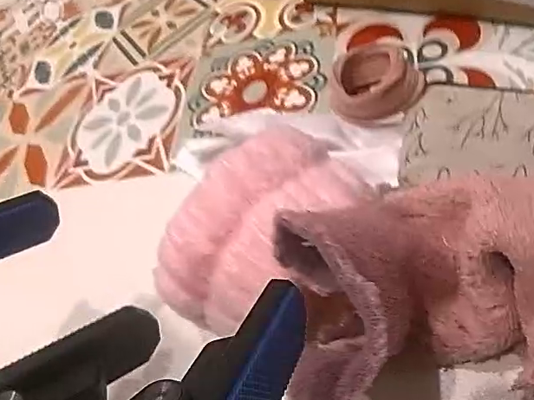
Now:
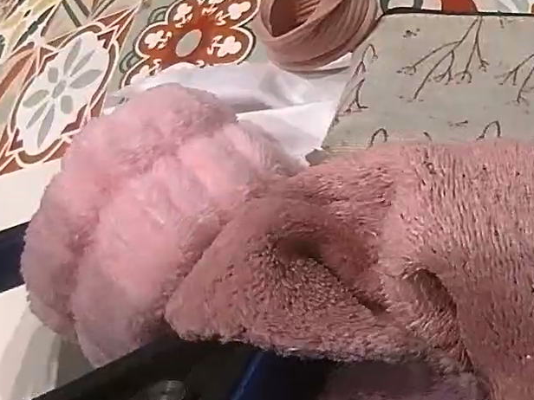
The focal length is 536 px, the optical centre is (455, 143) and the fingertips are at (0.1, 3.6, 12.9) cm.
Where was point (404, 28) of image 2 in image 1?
[445, 96]
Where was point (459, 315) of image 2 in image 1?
[516, 280]
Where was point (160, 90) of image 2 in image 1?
[278, 129]
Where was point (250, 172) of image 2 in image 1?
[352, 194]
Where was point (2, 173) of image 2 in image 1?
[66, 186]
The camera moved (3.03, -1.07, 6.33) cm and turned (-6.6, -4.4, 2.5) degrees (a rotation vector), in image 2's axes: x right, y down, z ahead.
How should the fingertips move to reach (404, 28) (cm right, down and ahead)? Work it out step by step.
Same point in image 1: (445, 96)
Lens distortion: small
Without the rotation = (445, 96) rotated by (6.6, 4.4, -2.5) degrees = (483, 32)
Parallax in x = 483 - 404 = 79 px
Pixels from centre = 483 - 455 = 28 px
Depth = (focal length * move right - pixels from centre * move ahead) / parallax = (536 * 3.03 - 28 * 6.33) / 79 = (1624.08 - 177.24) / 79 = 1446.84 / 79 = 18.3 cm
Right of the camera = (x - centre x) * depth / focal length = (404 - 455) * 18.3 / 536 = -1.7 cm
Down from the camera = (y - centre y) * depth / focal length = (28 - 143) * 18.3 / 536 = -3.9 cm
Offset = (right, down, depth) - fingertips = (-1.7, -3.9, 18.3) - (0.1, 3.6, 12.9) = (-1.8, -7.5, 5.4) cm
Would closing now pinch that exact spot? no
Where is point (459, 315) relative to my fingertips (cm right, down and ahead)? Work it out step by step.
Same point in image 1: (516, 280)
Lens distortion: small
Without the rotation = (516, 280) rotated by (6.6, 4.4, -2.5) degrees = (561, 213)
Parallax in x = 561 - 459 = 102 px
Pixels from centre = 561 - 455 = 106 px
Depth = (focal length * move right - pixels from centre * move ahead) / parallax = (536 * 3.03 - 106 * 6.33) / 102 = (1624.08 - 670.98) / 102 = 953.1 / 102 = 9.3 cm
Right of the camera = (x - centre x) * depth / focal length = (459 - 455) * 9.3 / 536 = 0.1 cm
Down from the camera = (y - centre y) * depth / focal length = (315 - 143) * 9.3 / 536 = 3.0 cm
Offset = (right, down, depth) - fingertips = (0.1, 3.0, 9.3) - (0.1, 3.6, 12.9) = (0.0, -0.6, -3.6) cm
Would closing now pinch that exact spot? maybe
